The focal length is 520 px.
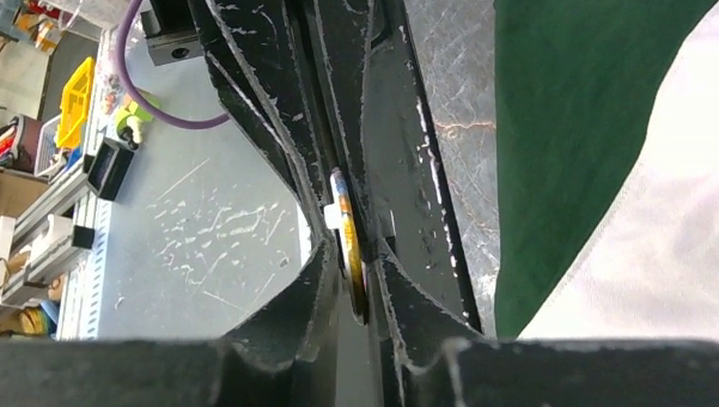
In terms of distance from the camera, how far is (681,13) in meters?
0.25

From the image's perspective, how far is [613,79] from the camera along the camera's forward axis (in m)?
0.26

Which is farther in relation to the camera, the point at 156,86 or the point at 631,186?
the point at 156,86

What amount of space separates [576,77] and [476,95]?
6.8cm

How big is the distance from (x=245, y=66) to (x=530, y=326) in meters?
0.19

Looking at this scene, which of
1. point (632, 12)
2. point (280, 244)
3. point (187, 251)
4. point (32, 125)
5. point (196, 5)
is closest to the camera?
point (196, 5)

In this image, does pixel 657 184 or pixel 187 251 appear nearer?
pixel 657 184

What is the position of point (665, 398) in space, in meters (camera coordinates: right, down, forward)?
(0.019, 0.012, 0.032)

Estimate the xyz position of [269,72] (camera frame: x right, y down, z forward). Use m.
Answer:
(-0.022, -0.033, 0.128)

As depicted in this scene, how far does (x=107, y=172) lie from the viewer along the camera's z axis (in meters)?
0.65

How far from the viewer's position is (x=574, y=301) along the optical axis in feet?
0.79

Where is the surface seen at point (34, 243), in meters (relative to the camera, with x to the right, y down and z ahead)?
(-0.507, 0.062, 0.801)

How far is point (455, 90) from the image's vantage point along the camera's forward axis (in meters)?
0.34

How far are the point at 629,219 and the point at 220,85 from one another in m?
0.19

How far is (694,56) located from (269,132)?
20.4cm

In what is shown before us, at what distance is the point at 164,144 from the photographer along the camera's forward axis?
60.8 centimetres

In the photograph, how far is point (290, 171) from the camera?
0.17 meters

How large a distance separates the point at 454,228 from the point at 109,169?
498 mm

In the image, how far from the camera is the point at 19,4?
429.5 cm

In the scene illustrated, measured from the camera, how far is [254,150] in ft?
1.57

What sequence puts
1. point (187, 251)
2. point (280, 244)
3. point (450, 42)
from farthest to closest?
1. point (187, 251)
2. point (280, 244)
3. point (450, 42)

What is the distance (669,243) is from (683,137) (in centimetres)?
5.0
